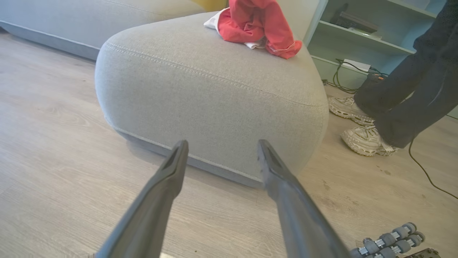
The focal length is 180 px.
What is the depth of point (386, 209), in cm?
62.4
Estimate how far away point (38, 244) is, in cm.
34.7
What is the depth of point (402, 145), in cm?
80.9
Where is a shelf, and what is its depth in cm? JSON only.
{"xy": [360, 37], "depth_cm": 144.9}
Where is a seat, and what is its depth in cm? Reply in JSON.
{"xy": [214, 89], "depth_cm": 36.6}
